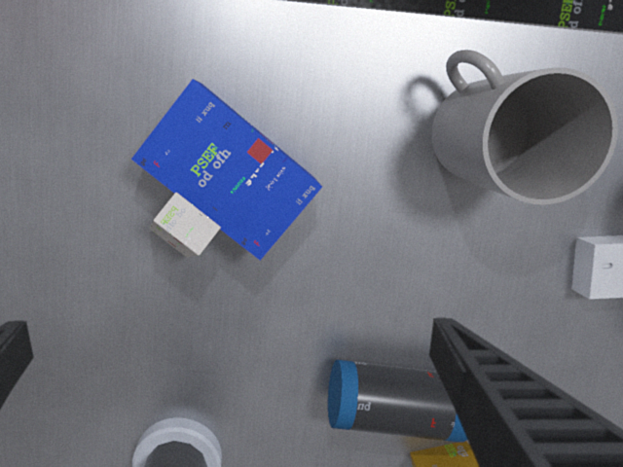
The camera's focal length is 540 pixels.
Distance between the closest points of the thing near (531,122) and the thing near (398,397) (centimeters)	18.3
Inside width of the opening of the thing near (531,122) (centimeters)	8.7
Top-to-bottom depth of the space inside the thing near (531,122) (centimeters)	11.4
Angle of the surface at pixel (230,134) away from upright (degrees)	90
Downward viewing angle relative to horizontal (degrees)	76
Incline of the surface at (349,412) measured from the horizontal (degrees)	0
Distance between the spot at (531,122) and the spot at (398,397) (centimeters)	27.4
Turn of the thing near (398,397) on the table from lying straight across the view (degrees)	9
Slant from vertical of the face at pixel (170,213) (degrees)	69
